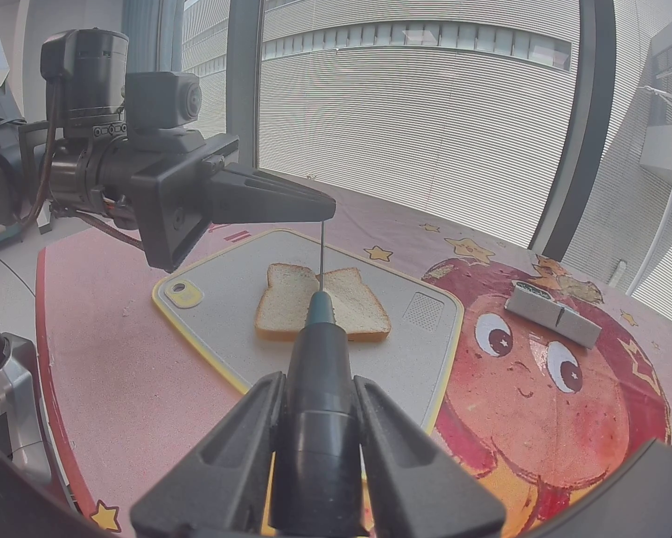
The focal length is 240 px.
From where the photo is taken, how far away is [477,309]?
242 millimetres

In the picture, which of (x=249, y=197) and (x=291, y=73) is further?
(x=291, y=73)

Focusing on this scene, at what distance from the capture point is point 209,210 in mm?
131

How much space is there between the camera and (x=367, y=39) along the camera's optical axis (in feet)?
2.261

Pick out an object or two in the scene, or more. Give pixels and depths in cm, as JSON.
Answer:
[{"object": "bread", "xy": [351, 313], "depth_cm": 19.3}, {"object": "smooth grey cutting board", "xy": [233, 334], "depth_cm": 17.9}]

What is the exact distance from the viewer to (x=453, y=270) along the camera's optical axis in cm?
30.6

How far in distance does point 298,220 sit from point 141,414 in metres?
0.160

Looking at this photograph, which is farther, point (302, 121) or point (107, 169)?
point (302, 121)

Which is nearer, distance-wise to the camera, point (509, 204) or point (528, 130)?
point (528, 130)

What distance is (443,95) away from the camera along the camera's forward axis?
2.201 ft

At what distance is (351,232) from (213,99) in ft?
5.001

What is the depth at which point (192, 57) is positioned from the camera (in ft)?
3.750

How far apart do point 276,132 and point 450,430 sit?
52.89 inches

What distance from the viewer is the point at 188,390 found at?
13.6 cm

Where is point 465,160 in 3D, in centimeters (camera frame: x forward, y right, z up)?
(73.6, 45.2, 36.3)

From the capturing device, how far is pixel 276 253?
0.943 ft

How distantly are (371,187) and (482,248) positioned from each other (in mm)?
688

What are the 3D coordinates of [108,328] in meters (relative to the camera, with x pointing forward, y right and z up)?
(0.157, -0.195, -0.055)
